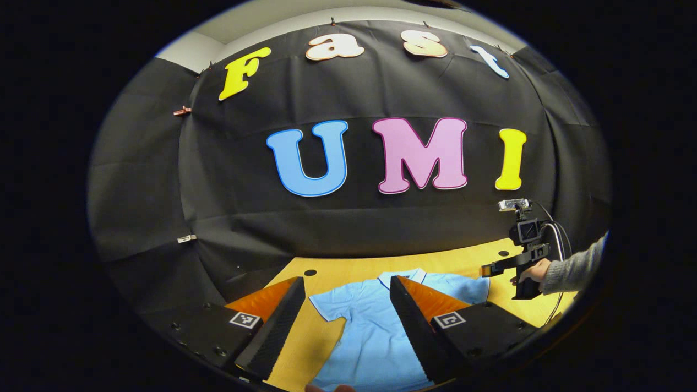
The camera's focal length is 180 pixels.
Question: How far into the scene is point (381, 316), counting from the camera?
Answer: Estimated at 0.378 metres.

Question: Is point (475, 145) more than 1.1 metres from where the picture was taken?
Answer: no

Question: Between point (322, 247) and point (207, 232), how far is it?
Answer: 0.551 metres or so.

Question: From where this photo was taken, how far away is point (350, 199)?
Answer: I'd estimate 0.656 metres.

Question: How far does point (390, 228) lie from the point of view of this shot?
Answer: 0.675 metres from the camera.

